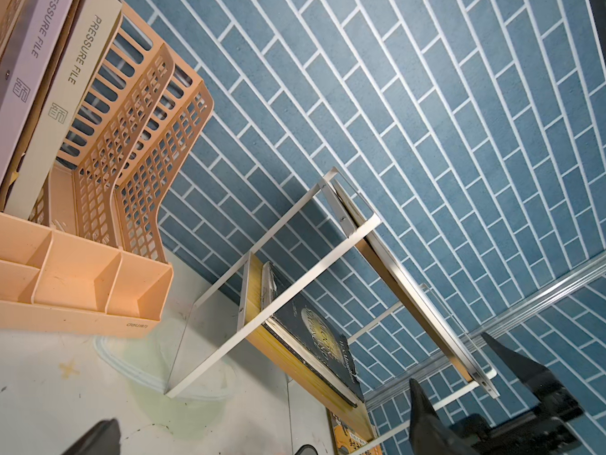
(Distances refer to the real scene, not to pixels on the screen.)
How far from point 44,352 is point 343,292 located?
661 mm

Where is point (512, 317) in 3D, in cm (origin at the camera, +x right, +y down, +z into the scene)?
(56.0, 23.1, 89.4)

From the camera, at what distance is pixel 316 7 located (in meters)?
0.508

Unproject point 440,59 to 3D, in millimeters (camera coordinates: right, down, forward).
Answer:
(232, -270, 579)

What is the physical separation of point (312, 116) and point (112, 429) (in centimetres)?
56.7

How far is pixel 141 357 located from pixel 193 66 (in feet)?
1.442

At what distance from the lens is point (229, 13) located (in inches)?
19.21

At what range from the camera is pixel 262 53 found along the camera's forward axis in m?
0.522

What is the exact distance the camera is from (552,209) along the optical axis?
0.790 m

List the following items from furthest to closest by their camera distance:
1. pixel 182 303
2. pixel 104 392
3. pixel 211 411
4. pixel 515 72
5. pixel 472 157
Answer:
pixel 472 157 > pixel 515 72 > pixel 182 303 > pixel 211 411 > pixel 104 392

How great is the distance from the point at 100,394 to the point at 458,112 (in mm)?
721

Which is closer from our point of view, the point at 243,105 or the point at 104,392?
the point at 104,392

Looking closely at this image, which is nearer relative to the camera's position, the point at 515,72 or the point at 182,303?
the point at 182,303

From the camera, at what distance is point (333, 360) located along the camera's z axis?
1.535ft

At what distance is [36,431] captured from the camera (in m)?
0.253

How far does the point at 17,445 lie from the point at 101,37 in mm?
338

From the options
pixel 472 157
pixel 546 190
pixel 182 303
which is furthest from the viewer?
pixel 546 190

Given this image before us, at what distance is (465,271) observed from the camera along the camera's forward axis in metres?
0.843

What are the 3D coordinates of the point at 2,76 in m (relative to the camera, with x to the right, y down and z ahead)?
(-0.261, -0.123, 0.243)

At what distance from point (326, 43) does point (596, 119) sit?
0.569 meters

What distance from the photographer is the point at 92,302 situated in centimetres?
35.7

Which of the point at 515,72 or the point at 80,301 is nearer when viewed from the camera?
the point at 80,301

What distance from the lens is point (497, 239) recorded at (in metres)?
0.809
